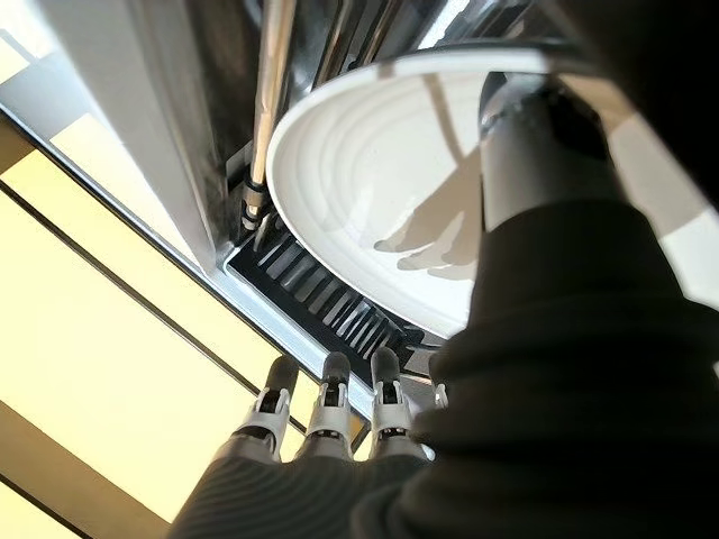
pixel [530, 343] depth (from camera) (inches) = 1.9
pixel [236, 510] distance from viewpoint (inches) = 2.5
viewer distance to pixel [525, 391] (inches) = 1.9
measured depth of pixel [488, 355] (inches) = 2.1
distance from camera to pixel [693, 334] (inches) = 1.8
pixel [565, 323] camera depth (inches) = 1.9
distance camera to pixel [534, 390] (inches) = 1.9
